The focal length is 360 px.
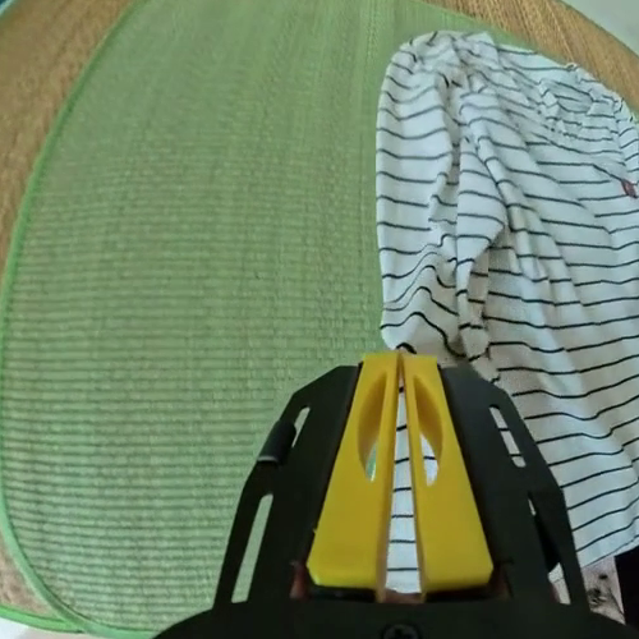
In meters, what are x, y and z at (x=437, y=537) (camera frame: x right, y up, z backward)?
(0.022, -0.043, -0.059)

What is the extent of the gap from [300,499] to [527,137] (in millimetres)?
366

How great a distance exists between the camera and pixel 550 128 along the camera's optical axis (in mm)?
298

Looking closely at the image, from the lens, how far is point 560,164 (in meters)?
0.287

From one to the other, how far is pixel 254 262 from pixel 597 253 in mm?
297

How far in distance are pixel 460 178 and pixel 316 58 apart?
167mm

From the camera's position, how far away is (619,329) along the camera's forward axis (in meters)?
0.248

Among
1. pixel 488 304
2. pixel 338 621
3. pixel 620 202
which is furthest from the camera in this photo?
pixel 620 202

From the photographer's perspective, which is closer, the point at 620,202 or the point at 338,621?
the point at 338,621

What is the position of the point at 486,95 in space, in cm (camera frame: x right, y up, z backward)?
(14.7, 22.5, -28.9)

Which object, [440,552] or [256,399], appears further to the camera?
[256,399]

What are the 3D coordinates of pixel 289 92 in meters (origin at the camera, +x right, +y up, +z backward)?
(-0.032, 0.180, -0.262)

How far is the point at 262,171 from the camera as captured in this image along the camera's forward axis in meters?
0.242

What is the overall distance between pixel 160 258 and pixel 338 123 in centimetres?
16.2

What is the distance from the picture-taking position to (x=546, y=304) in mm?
235

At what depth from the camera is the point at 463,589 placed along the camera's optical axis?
5.0cm

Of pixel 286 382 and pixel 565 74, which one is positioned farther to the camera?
pixel 565 74

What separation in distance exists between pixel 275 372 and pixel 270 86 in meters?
0.223

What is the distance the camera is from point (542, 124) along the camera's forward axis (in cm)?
29.5

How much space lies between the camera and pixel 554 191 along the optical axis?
0.273 metres

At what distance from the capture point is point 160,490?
0.187 meters

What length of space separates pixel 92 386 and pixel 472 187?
0.290m

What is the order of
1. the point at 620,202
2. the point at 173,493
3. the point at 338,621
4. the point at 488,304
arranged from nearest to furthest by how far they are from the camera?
1. the point at 338,621
2. the point at 173,493
3. the point at 488,304
4. the point at 620,202
